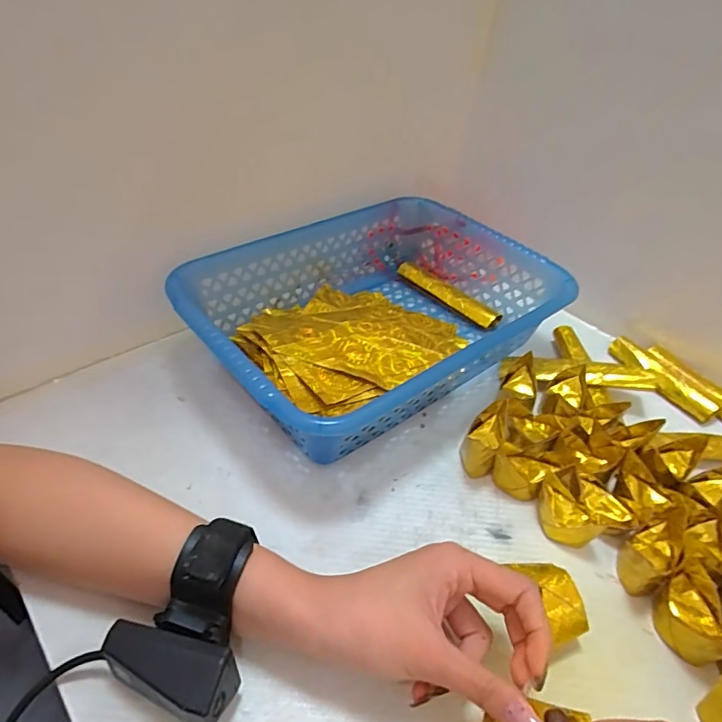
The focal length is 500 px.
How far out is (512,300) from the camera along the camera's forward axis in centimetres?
52.6

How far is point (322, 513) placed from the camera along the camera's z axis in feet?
1.194

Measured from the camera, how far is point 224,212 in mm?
389

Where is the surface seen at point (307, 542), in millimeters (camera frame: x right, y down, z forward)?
(-38, 126, 346)

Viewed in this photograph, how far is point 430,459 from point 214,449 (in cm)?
17.4

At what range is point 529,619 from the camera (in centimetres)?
25.7

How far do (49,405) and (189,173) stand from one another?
23.4 cm

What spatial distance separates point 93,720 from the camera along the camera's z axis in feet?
0.863

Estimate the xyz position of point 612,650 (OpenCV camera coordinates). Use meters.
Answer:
(0.156, 0.180, 0.310)

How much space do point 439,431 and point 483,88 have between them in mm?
397

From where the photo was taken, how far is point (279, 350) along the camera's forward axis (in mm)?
435

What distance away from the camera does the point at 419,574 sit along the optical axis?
0.876 ft

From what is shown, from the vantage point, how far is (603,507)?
36.7 centimetres

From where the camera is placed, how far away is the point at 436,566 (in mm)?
269

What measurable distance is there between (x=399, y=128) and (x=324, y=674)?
0.453m

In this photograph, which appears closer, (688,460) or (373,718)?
(373,718)

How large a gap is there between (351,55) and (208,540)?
0.299 m

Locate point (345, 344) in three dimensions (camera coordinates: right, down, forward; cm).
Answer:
(-1.4, -1.5, 45.6)

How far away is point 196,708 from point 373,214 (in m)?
0.463

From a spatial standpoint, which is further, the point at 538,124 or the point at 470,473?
the point at 538,124

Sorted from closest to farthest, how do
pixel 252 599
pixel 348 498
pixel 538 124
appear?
pixel 252 599 < pixel 348 498 < pixel 538 124

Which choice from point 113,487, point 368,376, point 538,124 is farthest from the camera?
point 538,124
